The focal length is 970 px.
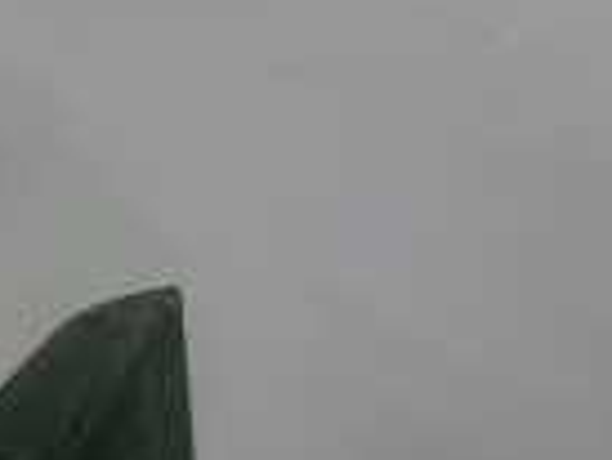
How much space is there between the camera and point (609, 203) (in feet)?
0.59

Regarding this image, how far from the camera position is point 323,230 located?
0.19 metres

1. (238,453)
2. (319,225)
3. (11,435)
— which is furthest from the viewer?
(319,225)

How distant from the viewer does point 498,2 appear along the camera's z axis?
22.6 centimetres

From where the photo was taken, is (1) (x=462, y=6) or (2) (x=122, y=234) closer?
(2) (x=122, y=234)

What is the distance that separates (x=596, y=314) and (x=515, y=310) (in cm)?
1.4

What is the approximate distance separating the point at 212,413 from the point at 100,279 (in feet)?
0.14

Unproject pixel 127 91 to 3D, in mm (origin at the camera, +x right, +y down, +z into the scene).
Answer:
(-40, -31, 232)

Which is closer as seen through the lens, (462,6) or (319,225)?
(319,225)

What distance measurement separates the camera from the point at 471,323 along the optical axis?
170 mm

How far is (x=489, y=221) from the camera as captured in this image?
0.18 m

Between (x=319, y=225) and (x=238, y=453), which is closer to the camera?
(x=238, y=453)

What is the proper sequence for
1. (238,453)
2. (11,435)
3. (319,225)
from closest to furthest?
(11,435)
(238,453)
(319,225)

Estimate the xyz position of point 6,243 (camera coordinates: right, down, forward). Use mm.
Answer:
(-60, 3, 208)

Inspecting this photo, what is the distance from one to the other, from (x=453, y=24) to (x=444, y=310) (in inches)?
3.15

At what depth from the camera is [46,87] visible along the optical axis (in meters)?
0.24

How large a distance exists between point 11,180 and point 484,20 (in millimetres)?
111

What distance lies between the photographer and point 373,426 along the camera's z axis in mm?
161

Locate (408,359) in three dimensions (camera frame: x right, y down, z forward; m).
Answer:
(0.018, 0.023, 0.168)

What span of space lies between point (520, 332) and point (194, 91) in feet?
0.33

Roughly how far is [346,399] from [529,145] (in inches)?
2.63

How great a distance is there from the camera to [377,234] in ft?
0.62

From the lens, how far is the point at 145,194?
20.9 cm
